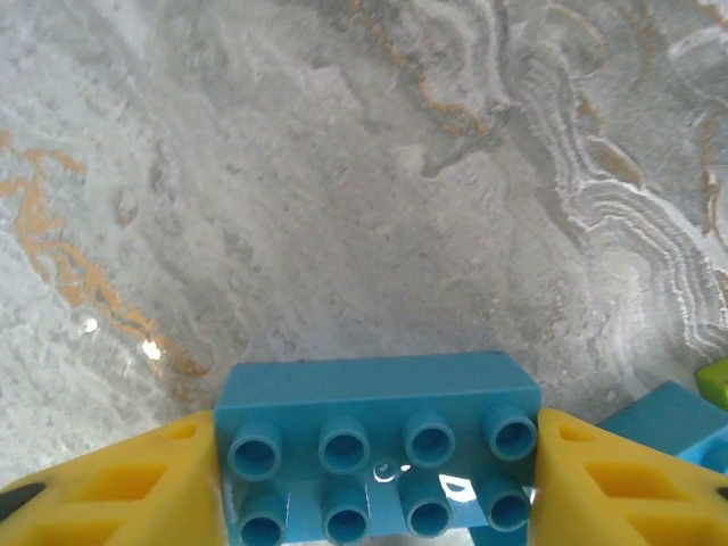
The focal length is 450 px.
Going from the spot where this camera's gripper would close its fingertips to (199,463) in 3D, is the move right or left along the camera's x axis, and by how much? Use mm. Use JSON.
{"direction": "left", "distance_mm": 29}

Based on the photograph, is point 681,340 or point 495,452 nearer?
point 495,452

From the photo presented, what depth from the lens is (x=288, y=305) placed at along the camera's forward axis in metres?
0.10

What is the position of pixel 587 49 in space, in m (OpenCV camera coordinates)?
(0.046, -0.047, 0.093)

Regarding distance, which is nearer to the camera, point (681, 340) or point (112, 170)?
point (112, 170)

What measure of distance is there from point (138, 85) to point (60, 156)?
2.1cm

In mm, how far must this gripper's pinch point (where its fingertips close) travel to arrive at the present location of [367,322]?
25

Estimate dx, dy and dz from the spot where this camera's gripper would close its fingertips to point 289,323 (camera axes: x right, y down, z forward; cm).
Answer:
(-1.9, -2.4, 0.6)

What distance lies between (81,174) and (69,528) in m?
0.06

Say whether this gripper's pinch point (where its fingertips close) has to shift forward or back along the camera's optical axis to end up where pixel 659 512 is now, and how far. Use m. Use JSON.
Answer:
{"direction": "back", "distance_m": 0.036}

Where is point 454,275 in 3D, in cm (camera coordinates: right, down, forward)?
(1.9, 0.0, 10.1)

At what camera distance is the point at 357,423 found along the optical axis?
0.08 meters

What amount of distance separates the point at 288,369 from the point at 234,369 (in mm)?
12

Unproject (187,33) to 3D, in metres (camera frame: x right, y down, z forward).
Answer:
(-0.035, -0.046, 0.085)

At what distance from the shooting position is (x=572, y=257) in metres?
0.10

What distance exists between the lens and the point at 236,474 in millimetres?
85

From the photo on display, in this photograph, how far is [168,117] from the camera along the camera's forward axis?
0.09m

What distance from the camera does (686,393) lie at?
106 millimetres

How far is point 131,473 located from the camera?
0.232 feet

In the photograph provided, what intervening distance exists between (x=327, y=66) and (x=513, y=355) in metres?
0.08

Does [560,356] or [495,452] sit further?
[560,356]

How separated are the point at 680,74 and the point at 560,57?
0.091 feet

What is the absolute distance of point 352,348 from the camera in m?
0.10

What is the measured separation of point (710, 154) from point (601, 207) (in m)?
0.03

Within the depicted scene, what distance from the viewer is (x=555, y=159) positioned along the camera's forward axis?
9.7cm
